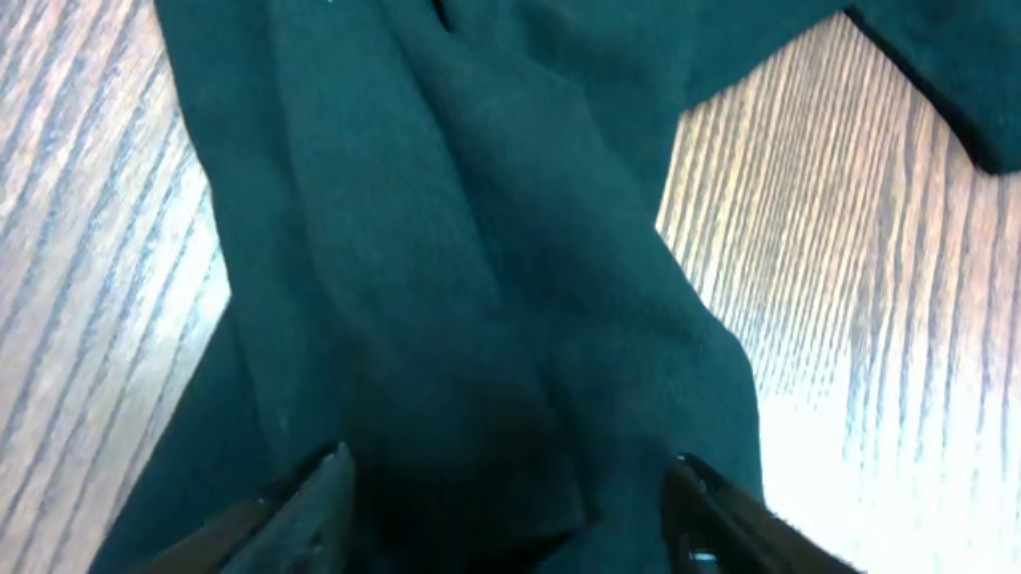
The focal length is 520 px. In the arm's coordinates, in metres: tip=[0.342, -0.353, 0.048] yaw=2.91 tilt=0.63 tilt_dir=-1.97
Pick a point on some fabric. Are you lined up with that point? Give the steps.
Fabric: at (469, 329)
Where the gripper would land if it went straight down: (496, 452)
Gap right in the picture ≈ -0.007 m
Gap up in the picture ≈ 0.028 m
Picture right, in the arm's axes = (cos(yaw), sin(yaw)) = (cos(2.91), sin(2.91)) = (-0.973, 0.230)
Picture up, in the arm's axes = (-sin(yaw), cos(yaw)) = (-0.230, -0.973)
Move = gap right * picture right + gap up * picture up = -0.007 * (-0.973, 0.230) + 0.028 * (-0.230, -0.973) = (0.000, -0.029) m
Goal = tip + move = (0.342, -0.353) + (0.000, -0.029) = (0.342, -0.382) m
Distance to move = sqrt(0.000^2 + (-0.029)^2) = 0.029 m
Lined up (within 0.02 m)? 0.029 >= 0.02, so no
